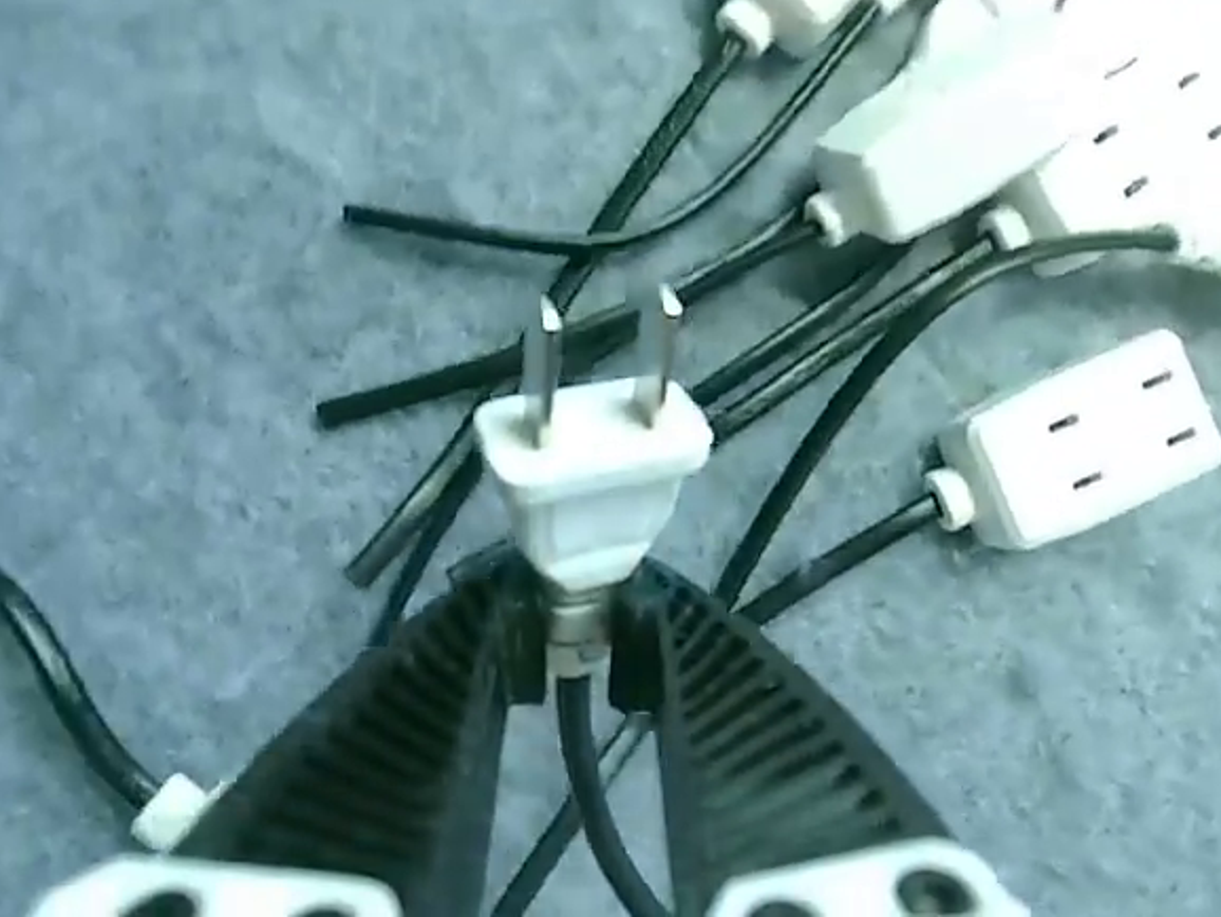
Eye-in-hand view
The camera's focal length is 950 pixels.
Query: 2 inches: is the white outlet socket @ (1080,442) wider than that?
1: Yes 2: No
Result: 2
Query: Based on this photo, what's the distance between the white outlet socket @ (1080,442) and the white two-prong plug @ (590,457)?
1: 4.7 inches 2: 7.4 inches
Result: 1
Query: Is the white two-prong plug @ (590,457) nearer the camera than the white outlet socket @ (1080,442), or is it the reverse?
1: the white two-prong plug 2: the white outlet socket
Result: 1
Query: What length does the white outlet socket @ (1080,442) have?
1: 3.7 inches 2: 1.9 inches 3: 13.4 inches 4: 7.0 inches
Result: 2
